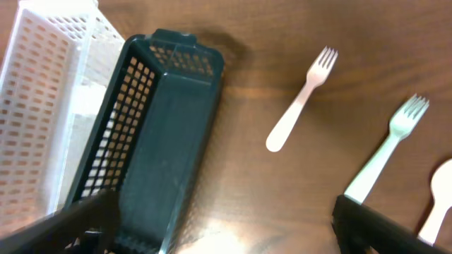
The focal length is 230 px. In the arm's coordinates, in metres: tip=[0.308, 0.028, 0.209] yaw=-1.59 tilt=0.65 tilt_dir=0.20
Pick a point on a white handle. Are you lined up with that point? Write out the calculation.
White handle: at (278, 136)
Spot straight below the gripper: (251, 185)
Gap right in the image ~ 0.038 m
Gap up in the image ~ 0.065 m
Image right, in the arm's axes = (cos(yaw), sin(yaw)) = (cos(-1.59), sin(-1.59)) = (-0.019, -1.000)
Image up, in the arm's axes = (-sin(yaw), cos(yaw)) = (1.000, -0.019)
Move = gap right * image right + gap up * image up = 0.038 * (-0.019, -1.000) + 0.065 * (1.000, -0.019) = (0.064, -0.039) m
New position = tip + move = (0.308, 0.028) + (0.064, -0.039) = (0.372, -0.011) m
Distance to move = sqrt(0.064**2 + (-0.039)**2) = 0.075 m
Lined up (within 0.02 m)? 0.075 >= 0.02, so no
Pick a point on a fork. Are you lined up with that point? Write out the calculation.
Fork: at (320, 68)
Spot straight below the gripper: (251, 185)
Gap right in the image ~ 0.099 m
Gap up in the image ~ 0.159 m
Image right, in the arm's axes = (cos(yaw), sin(yaw)) = (cos(-1.59), sin(-1.59)) = (-0.019, -1.000)
Image up, in the arm's axes = (-sin(yaw), cos(yaw)) = (1.000, -0.019)
Move = gap right * image right + gap up * image up = 0.099 * (-0.019, -1.000) + 0.159 * (1.000, -0.019) = (0.157, -0.102) m
New position = tip + move = (0.308, 0.028) + (0.157, -0.102) = (0.465, -0.074) m
Distance to move = sqrt(0.157**2 + (-0.102)**2) = 0.187 m
Lined up (within 0.02 m)? 0.187 >= 0.02, so no
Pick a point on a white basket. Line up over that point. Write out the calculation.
White basket: at (66, 42)
Spot straight below the gripper: (251, 185)
Gap right in the image ~ -0.302 m
Gap up in the image ~ 0.226 m
Image right, in the arm's axes = (cos(yaw), sin(yaw)) = (cos(-1.59), sin(-1.59)) = (-0.019, -1.000)
Image up, in the arm's axes = (-sin(yaw), cos(yaw)) = (1.000, -0.019)
Move = gap right * image right + gap up * image up = -0.302 * (-0.019, -1.000) + 0.226 * (1.000, -0.019) = (0.232, 0.298) m
New position = tip + move = (0.308, 0.028) + (0.232, 0.298) = (0.540, 0.326) m
Distance to move = sqrt(0.232**2 + 0.298**2) = 0.378 m
Lined up already (within 0.02 m)? 0.378 >= 0.02, so no
